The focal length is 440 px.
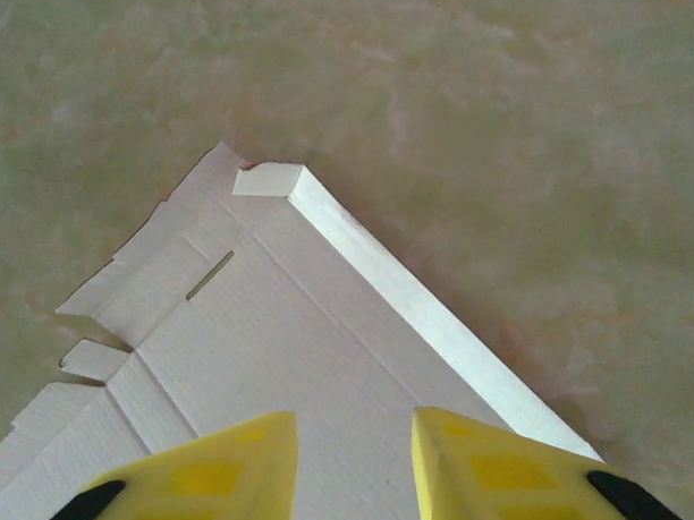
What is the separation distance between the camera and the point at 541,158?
0.234 metres

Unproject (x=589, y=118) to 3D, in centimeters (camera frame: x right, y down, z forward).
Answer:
(12.8, -7.5, 23.2)

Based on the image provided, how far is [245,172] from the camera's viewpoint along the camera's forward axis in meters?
0.227

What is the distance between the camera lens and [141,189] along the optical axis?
279 millimetres

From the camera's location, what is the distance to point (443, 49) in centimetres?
25.4

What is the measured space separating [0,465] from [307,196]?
241mm

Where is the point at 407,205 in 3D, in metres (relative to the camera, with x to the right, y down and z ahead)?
(0.033, -0.030, 0.244)

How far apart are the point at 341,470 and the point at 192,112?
0.231 meters

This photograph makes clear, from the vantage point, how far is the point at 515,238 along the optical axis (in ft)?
0.755

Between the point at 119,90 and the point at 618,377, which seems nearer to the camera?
the point at 618,377

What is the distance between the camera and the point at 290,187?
251 millimetres

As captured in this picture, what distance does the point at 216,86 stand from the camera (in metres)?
0.280

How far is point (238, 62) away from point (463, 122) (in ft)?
0.482

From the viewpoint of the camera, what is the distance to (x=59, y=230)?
28.7cm

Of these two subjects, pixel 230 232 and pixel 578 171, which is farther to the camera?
pixel 230 232

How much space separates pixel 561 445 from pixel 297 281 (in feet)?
0.502

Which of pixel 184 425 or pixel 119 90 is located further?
pixel 119 90

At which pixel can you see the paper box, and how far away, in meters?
(264, 358), 0.246 meters
